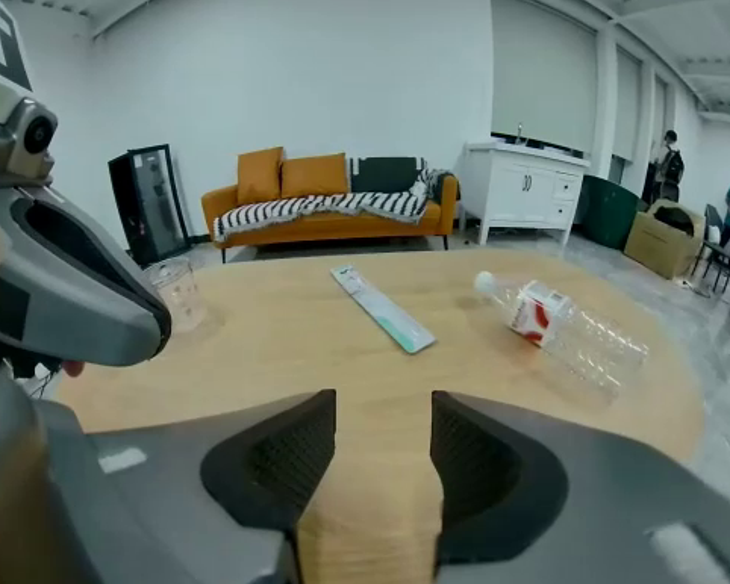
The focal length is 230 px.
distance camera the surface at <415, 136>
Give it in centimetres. 165.9 cm
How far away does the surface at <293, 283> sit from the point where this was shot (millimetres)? 395 mm
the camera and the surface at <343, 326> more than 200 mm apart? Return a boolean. true
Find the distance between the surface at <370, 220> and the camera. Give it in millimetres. 1385 mm
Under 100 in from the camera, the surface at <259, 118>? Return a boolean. true
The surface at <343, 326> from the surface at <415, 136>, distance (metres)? 1.969 m
